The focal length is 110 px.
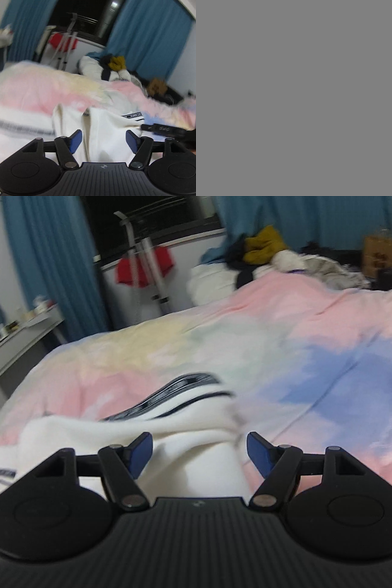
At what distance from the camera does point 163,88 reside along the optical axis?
5.832 ft

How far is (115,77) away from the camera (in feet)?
4.395

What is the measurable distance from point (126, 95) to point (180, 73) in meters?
1.858

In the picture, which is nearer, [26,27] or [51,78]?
[51,78]

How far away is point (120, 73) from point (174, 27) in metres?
1.654

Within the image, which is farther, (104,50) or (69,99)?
(104,50)

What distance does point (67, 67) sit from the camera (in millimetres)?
1752

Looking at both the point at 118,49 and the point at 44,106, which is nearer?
the point at 44,106

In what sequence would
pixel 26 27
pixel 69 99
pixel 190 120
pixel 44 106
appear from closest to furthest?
pixel 44 106 → pixel 69 99 → pixel 190 120 → pixel 26 27

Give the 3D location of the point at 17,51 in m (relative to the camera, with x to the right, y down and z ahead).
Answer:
(-1.332, -0.788, 1.391)

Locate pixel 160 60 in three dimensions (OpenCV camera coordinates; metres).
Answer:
(1.203, -0.751, 1.882)

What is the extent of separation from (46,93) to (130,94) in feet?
1.678

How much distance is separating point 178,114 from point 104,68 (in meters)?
1.004

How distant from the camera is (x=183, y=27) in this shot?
151.0 cm

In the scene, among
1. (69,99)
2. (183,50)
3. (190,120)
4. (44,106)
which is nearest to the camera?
(44,106)

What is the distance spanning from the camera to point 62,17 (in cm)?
144.5

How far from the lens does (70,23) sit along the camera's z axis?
1.209 metres

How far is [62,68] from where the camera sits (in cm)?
145.9

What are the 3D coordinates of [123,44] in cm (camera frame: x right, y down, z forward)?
(39.4, -85.3, 161.9)

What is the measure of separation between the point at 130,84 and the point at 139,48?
1285 mm

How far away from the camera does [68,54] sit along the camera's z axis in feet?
4.549

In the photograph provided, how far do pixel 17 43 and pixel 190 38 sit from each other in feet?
10.634

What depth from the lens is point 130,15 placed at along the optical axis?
4.555 ft
